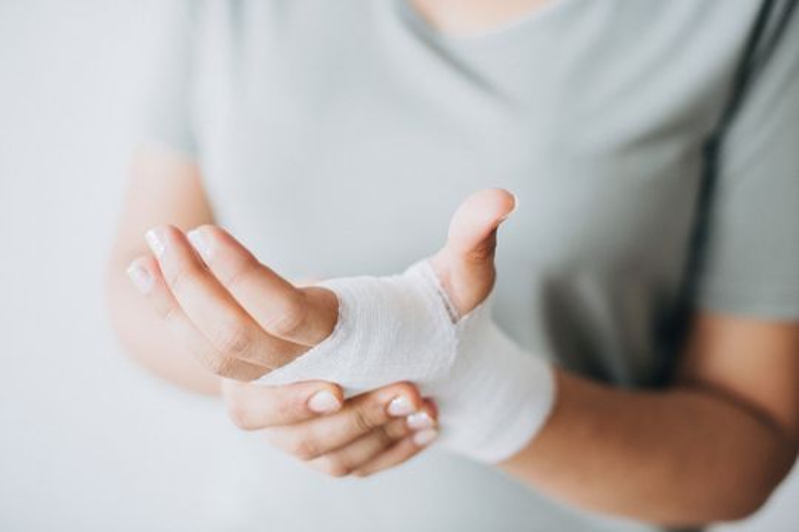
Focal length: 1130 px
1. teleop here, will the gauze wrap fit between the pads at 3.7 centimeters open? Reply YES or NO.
NO
